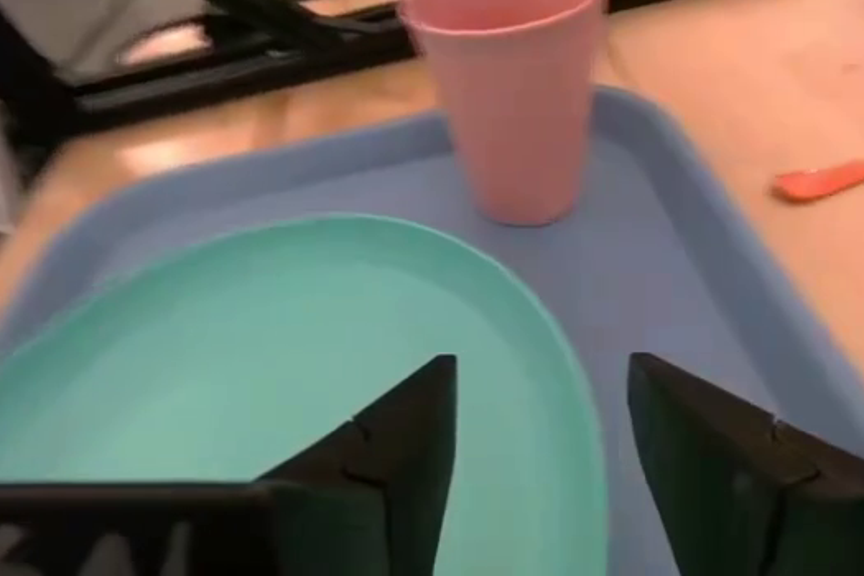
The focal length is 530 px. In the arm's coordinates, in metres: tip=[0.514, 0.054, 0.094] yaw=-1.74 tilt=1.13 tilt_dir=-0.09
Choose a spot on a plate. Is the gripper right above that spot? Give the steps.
Plate: pixel (290, 362)
Spot straight below the gripper: (569, 532)
Gap right in the image ≈ -0.115 m
Gap up in the image ≈ 0.074 m
Image right, in the arm's axes = (cos(yaw), sin(yaw)) = (cos(-1.74), sin(-1.74)) = (-0.168, -0.986)
Image up, in the arm's axes = (-sin(yaw), cos(yaw)) = (0.986, -0.168)
Move = gap right × image right + gap up × image up = -0.115 × (-0.168, -0.986) + 0.074 × (0.986, -0.168) = (0.092, 0.101) m
Goal = tip + move = (0.514, 0.054) + (0.092, 0.101) = (0.606, 0.155) m
Length of the move = √(0.092² + 0.101²) = 0.137 m
Lined up (within 0.02 m)? 0.137 ≥ 0.02, so no
